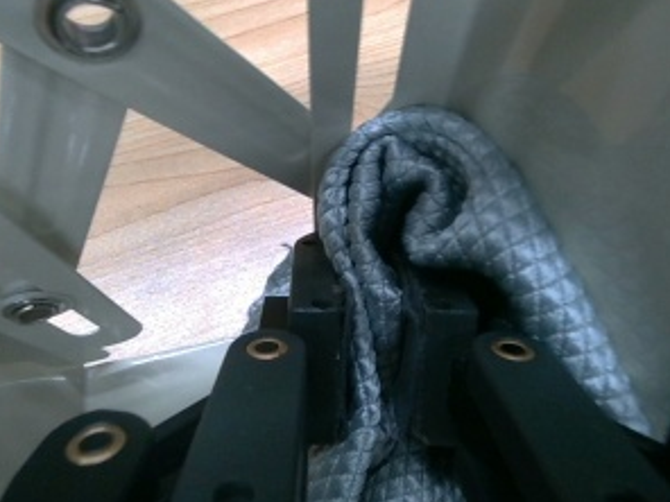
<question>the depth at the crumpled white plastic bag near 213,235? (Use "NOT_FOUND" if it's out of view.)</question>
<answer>NOT_FOUND</answer>
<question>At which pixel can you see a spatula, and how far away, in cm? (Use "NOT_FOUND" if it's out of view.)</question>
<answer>NOT_FOUND</answer>
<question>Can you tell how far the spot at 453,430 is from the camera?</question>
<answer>Approx. 7.8 centimetres.</answer>
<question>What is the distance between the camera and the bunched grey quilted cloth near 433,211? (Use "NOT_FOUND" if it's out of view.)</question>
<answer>Approx. 9.0 centimetres.</answer>
